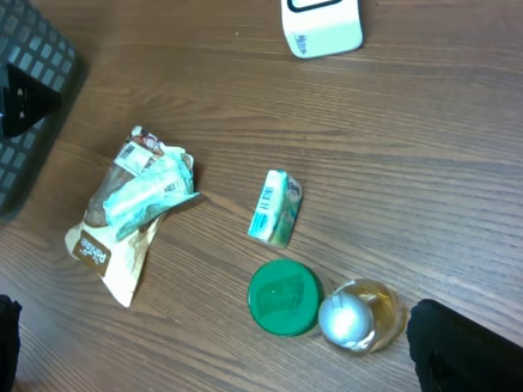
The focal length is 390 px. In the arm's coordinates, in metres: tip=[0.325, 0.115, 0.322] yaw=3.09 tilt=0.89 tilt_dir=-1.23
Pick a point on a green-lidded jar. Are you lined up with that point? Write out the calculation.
Green-lidded jar: pixel (284, 296)
Where the gripper would land if it went straight down: (342, 323)
Offset right in the picture ≈ -0.060 m
Offset up in the picture ≈ 0.022 m
Picture right, in the arm's axes = (cos(yaw), sin(yaw)) = (cos(3.09), sin(3.09)) = (-0.999, 0.052)
Picture up, in the arm's axes = (-sin(yaw), cos(yaw)) = (-0.052, -0.999)
Move = offset right × picture right + offset up × picture up = -0.060 × (-0.999, 0.052) + 0.022 × (-0.052, -0.999) = (0.059, -0.025) m
Goal = tip + move = (0.325, 0.115) + (0.059, -0.025) = (0.384, 0.090) m
Distance to move = √(0.059² + (-0.025)²) = 0.064 m
Lined up (within 0.02 m)? 0.064 ≥ 0.02, so no
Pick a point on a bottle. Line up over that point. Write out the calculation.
Bottle: pixel (362, 313)
Where the gripper would land if it went straight down: (342, 323)
Offset right in the picture ≈ 0.012 m
Offset up in the picture ≈ 0.006 m
Picture right, in the arm's axes = (cos(yaw), sin(yaw)) = (cos(3.09), sin(3.09)) = (-0.999, 0.052)
Picture up, in the arm's axes = (-sin(yaw), cos(yaw)) = (-0.052, -0.999)
Move = offset right × picture right + offset up × picture up = 0.012 × (-0.999, 0.052) + 0.006 × (-0.052, -0.999) = (-0.012, -0.005) m
Goal = tip + move = (0.325, 0.115) + (-0.012, -0.005) = (0.313, 0.110) m
Distance to move = √((-0.012)² + (-0.005)²) = 0.013 m
Lined up before the move (within 0.02 m)? 0.013 < 0.02, so yes
